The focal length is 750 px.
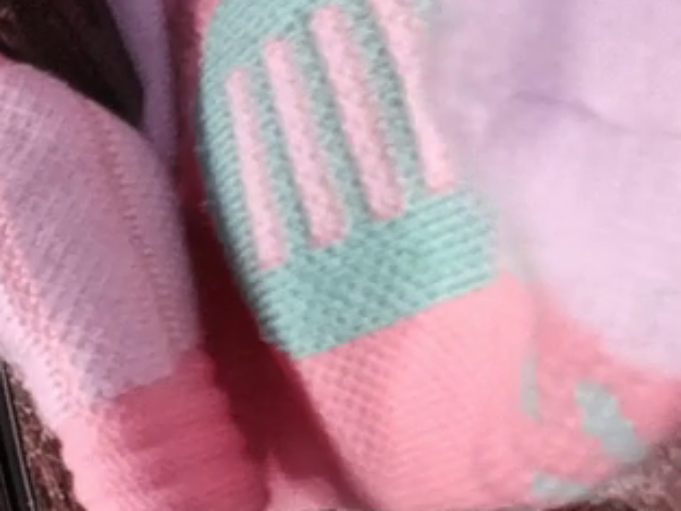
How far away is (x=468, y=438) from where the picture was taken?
68 millimetres

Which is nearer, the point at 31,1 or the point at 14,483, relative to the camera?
the point at 31,1

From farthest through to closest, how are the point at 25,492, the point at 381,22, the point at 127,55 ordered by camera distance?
the point at 25,492 → the point at 127,55 → the point at 381,22

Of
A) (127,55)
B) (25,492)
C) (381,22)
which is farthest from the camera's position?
(25,492)

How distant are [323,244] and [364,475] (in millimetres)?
25

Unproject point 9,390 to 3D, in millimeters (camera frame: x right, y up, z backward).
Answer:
(-85, -33, -176)

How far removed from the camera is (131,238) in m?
0.080

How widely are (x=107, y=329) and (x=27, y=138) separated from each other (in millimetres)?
24

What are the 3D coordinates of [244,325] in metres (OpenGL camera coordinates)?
(-0.011, -0.008, -0.083)

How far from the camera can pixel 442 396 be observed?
0.225 feet

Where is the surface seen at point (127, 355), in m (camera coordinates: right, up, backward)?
(-0.023, -0.010, -0.076)

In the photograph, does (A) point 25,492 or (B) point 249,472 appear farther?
(A) point 25,492

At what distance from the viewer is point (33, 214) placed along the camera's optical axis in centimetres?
7.7

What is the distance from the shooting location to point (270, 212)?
79mm

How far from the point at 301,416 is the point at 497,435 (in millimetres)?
24

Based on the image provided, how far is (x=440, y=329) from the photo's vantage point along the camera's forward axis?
0.068m

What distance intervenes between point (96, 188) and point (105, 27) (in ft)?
0.072

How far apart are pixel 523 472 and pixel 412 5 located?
0.045 meters

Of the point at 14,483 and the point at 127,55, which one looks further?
the point at 14,483

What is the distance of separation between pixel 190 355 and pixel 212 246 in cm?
1.4

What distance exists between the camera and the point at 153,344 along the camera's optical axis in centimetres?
7.8

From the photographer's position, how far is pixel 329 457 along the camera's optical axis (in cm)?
8.0

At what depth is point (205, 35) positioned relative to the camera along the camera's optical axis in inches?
3.41
